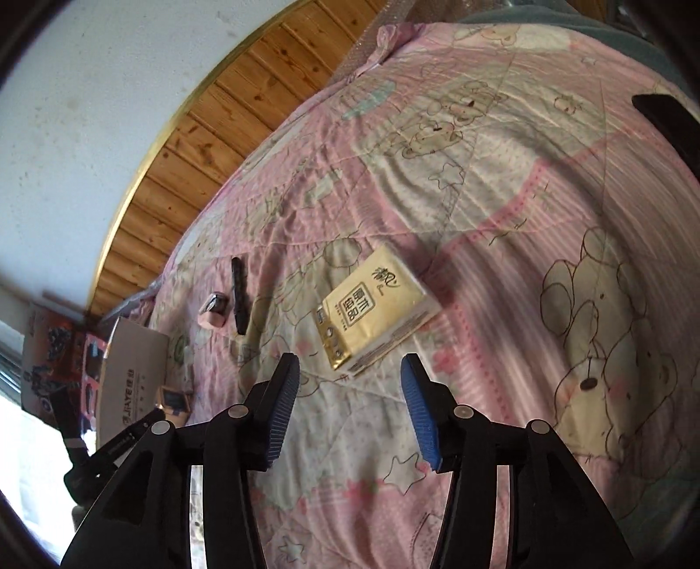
Report the depth value at pixel (515,298). Answer: Around 13.0 cm
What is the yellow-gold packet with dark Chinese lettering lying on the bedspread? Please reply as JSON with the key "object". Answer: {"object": "pack of tissues"}
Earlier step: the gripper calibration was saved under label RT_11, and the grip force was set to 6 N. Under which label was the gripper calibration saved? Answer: RT_11
Please identify which of pixel (198,96) and pixel (482,153) is nearest the camera. Answer: Pixel (482,153)
Which is closer: pixel (342,219), pixel (276,87)? Answer: Pixel (342,219)
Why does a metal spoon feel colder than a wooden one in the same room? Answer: Metal conducts heat away from your hand faster than wood does, so it feels colder.
Quick one: the tissue pack @ (379,311) or pixel (125,233), which is farther out from the camera? Answer: Pixel (125,233)
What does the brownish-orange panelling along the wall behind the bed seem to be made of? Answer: Wooden planks
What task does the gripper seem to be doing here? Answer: It seems to be reaching to pick up the pack of tissues from the bed.
